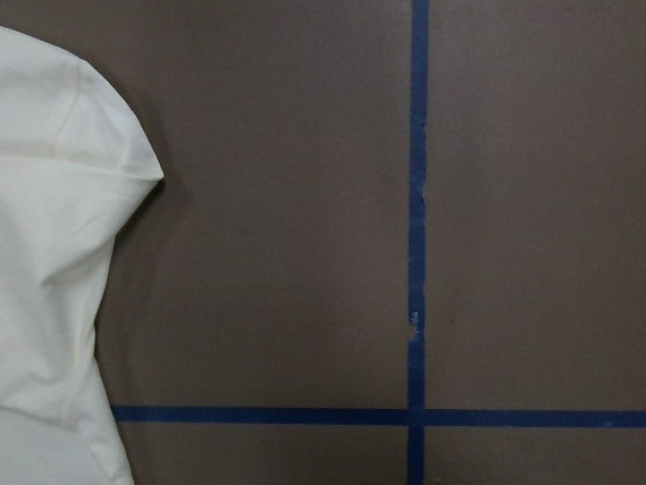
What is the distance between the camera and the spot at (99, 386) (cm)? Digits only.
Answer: 32.0
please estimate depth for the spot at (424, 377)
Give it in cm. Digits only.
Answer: 31.1
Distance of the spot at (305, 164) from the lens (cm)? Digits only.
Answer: 31.9
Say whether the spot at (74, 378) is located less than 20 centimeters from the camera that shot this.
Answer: No
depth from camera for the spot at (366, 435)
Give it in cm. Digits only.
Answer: 31.4
